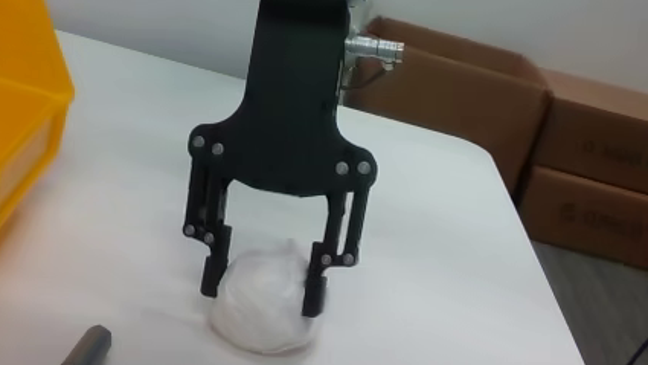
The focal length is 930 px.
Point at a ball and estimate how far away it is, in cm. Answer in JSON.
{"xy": [263, 312], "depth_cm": 43.8}
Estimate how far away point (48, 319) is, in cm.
42.4
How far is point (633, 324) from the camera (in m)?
2.35
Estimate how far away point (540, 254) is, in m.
2.62
